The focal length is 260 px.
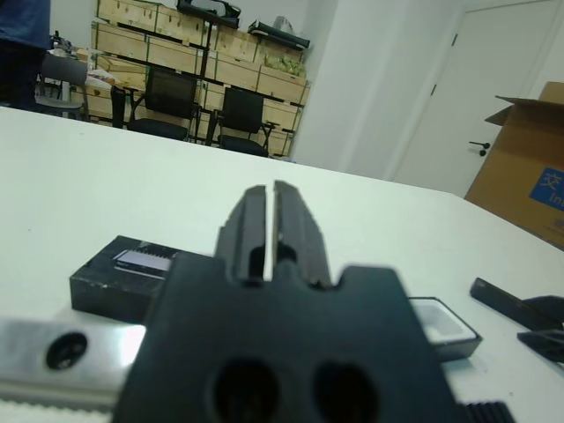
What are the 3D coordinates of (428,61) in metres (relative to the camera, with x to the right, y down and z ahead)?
(1.568, -1.495, 2.527)

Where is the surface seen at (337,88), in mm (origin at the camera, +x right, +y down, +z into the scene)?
(703, -1290, 2683)

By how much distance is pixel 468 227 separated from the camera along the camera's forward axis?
571 mm

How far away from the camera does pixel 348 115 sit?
2.796 metres

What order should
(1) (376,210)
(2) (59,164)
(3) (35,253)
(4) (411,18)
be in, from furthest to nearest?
(4) (411,18)
(1) (376,210)
(2) (59,164)
(3) (35,253)

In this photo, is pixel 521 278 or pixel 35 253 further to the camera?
pixel 521 278

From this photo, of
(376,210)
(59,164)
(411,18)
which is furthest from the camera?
(411,18)

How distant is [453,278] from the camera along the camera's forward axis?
34.5 cm

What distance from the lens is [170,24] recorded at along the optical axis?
258.7cm

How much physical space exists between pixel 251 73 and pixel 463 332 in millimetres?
2990

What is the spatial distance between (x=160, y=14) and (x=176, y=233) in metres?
3.175

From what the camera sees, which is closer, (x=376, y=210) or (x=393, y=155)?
(x=376, y=210)

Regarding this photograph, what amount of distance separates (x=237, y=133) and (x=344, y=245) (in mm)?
2721

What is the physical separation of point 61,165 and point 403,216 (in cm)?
59.2

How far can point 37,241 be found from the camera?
0.217m

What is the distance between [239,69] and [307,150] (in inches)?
43.98

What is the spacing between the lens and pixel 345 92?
269.4 centimetres

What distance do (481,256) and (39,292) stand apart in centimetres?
58.7

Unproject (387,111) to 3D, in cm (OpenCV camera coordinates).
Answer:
(125.5, -108.2, 275.6)

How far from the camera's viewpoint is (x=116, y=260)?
0.177 m

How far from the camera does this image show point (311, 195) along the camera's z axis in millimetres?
508

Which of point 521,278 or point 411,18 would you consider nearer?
point 521,278

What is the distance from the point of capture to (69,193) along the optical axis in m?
0.296
